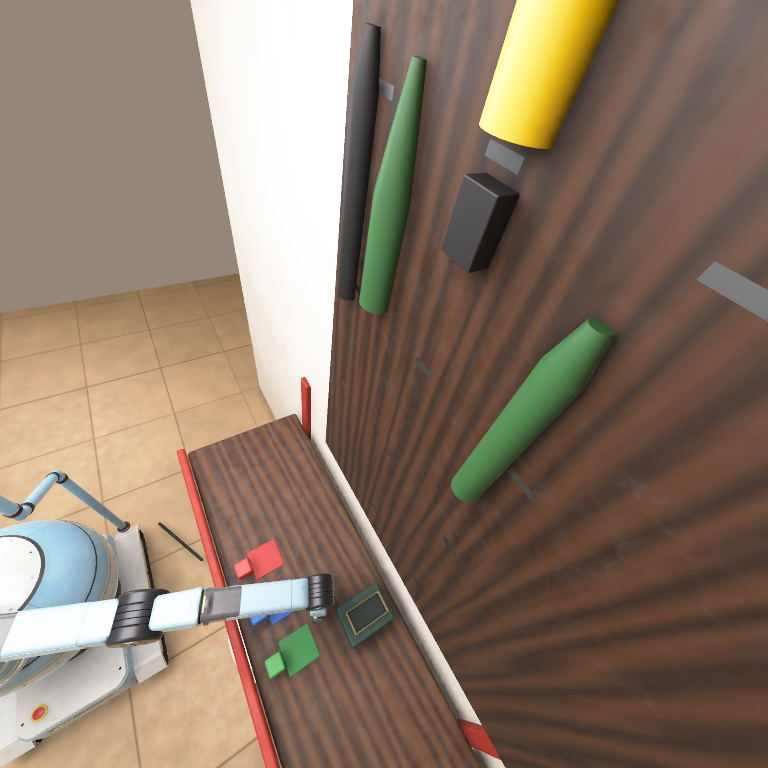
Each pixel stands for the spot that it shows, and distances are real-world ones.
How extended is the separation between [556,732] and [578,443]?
0.554 m

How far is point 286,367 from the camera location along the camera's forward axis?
1.607m

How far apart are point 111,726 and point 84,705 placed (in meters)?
0.225

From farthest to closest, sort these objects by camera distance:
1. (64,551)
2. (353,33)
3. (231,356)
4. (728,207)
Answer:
(231,356) > (64,551) > (353,33) > (728,207)

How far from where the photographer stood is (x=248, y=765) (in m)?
1.392

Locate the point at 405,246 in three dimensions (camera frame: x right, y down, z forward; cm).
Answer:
(3.1, -19.7, 49.3)

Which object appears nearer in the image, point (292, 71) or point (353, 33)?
point (353, 33)

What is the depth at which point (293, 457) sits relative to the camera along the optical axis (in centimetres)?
149.8

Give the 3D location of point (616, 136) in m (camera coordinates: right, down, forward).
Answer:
(0.167, -0.178, 0.247)

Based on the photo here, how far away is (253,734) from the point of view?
1.448m

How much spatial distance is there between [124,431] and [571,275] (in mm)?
2657

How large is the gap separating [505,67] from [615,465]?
34.9 cm

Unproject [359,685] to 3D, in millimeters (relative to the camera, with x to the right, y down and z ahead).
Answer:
(-75, 928, 1057)

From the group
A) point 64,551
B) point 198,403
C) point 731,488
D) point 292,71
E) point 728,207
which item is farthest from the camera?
point 198,403

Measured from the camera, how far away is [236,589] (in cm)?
89.4

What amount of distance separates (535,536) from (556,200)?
0.397 m

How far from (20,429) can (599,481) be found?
300.5cm

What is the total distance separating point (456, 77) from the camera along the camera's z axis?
34.0 cm

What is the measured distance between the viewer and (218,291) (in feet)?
10.480

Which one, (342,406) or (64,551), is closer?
(342,406)

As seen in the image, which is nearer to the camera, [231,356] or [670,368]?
[670,368]

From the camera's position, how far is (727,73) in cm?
19.5

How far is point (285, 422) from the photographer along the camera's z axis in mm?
1602
